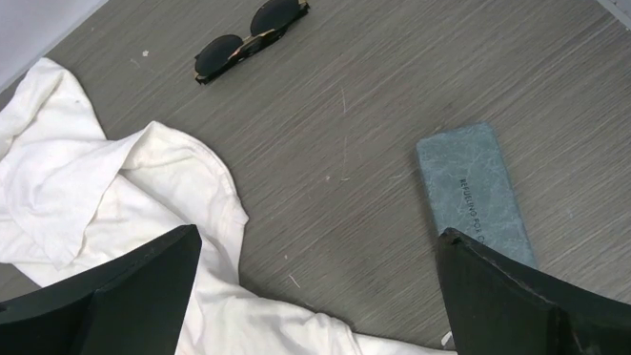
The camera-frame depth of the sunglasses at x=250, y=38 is 16.9 inches.
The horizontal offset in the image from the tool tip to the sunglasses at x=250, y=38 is 2.8 inches to the left.
